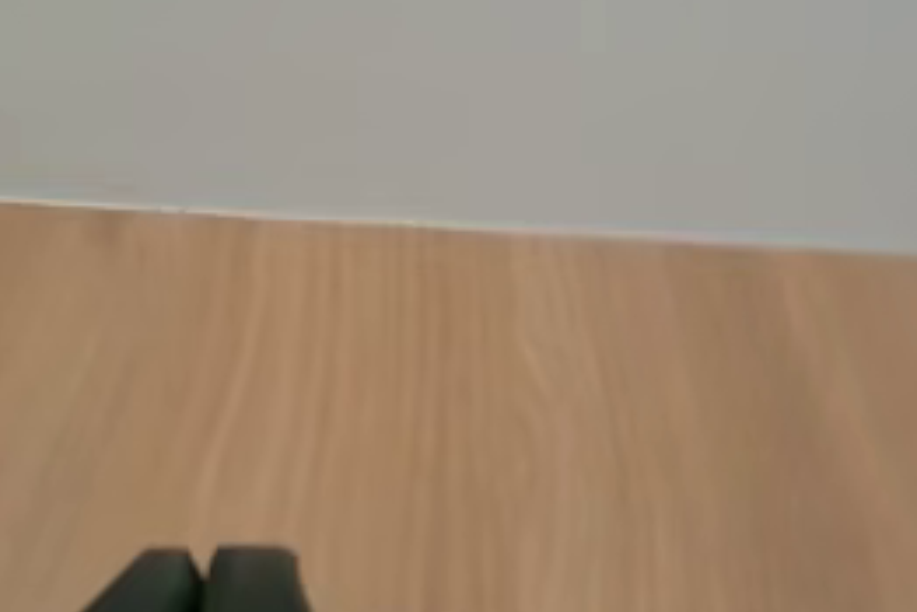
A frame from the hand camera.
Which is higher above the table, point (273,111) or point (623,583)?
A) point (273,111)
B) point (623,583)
A)
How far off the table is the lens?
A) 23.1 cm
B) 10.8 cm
A)
